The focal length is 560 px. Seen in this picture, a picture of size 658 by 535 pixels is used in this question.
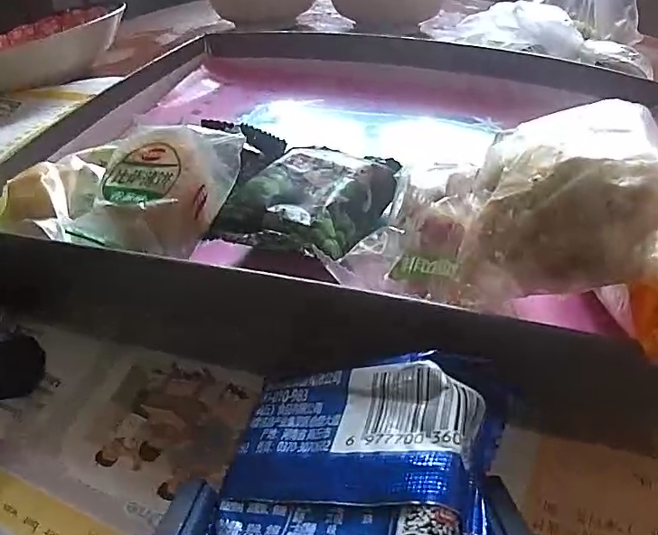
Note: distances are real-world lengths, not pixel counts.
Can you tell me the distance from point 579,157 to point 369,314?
0.060m

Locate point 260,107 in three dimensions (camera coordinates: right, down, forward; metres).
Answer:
(-0.037, -0.089, 0.296)

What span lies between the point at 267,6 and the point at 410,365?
449 mm

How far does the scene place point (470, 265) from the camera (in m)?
0.128

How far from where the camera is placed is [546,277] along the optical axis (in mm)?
119

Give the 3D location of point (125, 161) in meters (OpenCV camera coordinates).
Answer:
(-0.065, -0.035, 0.167)

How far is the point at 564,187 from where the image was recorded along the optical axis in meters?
0.111

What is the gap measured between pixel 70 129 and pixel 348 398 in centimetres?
20.4

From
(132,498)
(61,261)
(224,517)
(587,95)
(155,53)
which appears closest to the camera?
(224,517)

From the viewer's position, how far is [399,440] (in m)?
0.101

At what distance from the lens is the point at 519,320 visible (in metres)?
0.116

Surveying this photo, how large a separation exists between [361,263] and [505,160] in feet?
0.158

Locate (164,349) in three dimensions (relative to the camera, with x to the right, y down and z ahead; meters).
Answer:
(-0.051, 0.025, 0.166)

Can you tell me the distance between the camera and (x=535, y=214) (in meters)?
0.115

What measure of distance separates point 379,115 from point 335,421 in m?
0.204

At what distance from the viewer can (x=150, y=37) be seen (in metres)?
0.536

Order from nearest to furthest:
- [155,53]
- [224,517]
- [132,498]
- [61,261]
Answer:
1. [224,517]
2. [132,498]
3. [61,261]
4. [155,53]

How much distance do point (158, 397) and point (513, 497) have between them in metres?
0.102

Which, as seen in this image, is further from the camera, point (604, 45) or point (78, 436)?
point (604, 45)

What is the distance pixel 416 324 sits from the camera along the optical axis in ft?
0.412

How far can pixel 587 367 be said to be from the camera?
0.117 m

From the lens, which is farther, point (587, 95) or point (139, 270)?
point (587, 95)

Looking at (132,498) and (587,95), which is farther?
(587,95)
